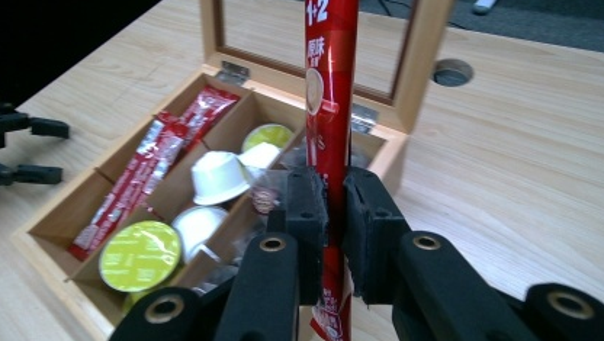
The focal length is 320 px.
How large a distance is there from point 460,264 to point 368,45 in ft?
1.33

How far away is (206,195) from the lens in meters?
0.26

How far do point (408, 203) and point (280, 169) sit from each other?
124 millimetres

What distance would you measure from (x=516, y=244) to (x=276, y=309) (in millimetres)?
267

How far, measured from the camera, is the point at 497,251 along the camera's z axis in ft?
0.82

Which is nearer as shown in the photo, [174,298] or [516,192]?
[174,298]

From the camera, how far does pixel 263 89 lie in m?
0.29

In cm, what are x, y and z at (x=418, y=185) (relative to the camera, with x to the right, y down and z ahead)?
(10.9, 1.4, 29.4)

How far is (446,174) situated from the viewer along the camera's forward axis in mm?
295

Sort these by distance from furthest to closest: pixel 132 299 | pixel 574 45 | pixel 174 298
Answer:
pixel 574 45 → pixel 132 299 → pixel 174 298

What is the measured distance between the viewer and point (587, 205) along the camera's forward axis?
256 mm

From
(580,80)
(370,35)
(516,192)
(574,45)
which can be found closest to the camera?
(516,192)

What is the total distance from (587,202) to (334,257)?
0.902 feet

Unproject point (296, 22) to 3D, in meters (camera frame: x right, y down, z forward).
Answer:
(-0.008, -0.226, 0.478)

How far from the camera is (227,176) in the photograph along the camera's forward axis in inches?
9.97

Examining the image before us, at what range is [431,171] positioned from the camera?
0.30m

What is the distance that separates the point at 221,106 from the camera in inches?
12.23

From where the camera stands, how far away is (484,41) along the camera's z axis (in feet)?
1.27

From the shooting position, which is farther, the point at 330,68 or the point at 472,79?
the point at 472,79

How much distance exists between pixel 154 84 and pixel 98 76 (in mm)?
118

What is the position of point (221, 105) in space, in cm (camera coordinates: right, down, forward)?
(-7.9, -6.5, 31.1)

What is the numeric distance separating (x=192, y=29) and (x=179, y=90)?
26.5cm

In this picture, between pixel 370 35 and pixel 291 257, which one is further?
pixel 370 35
